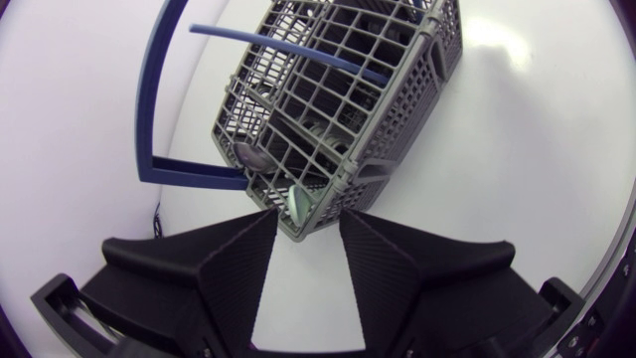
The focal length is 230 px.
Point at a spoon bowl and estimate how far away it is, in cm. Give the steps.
Pixel: (298, 201)
Endpoints: (299, 187), (299, 227)
Size in the image = 227 - 187 = 40 px
Real size ≈ 2.6 cm
Depth = focal length * real size / size in the image = 230 * 2.6 / 40 = 14.9 cm
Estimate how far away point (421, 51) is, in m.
0.104
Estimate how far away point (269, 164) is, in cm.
16.2
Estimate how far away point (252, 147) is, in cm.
15.9
